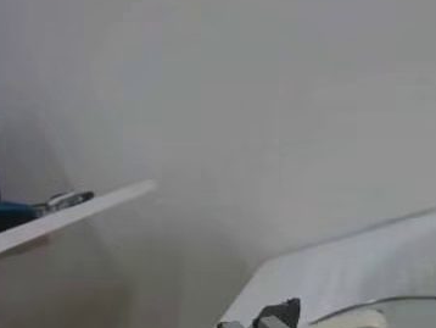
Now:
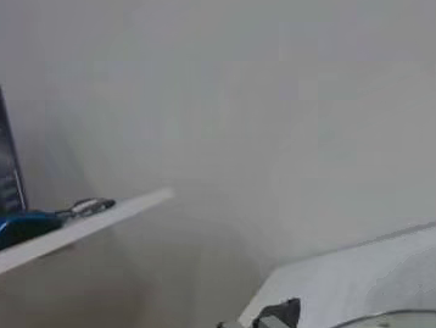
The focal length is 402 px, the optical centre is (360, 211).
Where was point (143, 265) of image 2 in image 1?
[127, 261]
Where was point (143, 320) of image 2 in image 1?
[128, 318]
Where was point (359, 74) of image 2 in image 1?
[346, 59]
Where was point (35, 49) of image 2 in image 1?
[5, 37]
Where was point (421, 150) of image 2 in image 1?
[411, 136]
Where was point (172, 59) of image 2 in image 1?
[151, 45]
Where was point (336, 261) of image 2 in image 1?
[327, 251]
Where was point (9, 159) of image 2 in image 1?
out of view
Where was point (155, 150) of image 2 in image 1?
[136, 141]
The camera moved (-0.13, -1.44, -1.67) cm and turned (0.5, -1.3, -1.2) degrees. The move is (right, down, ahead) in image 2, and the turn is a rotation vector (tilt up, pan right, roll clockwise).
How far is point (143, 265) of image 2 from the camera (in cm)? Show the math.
In image 1: (127, 261)
Lens distortion: small
Without the rotation = (127, 261) rotated by (-0.5, 1.3, 1.2) degrees = (138, 259)
Shift in y = 259 - 265 = -6 px, too small to triangulate
Estimated depth ≈ 82.5 cm
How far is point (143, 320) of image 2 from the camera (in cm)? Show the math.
In image 1: (128, 318)
Lens distortion: small
Without the rotation = (128, 318) rotated by (-0.5, 1.3, 1.2) degrees = (137, 316)
Shift in x = 137 - 143 = -6 px, too small to triangulate
Estimated depth ≈ 86.3 cm
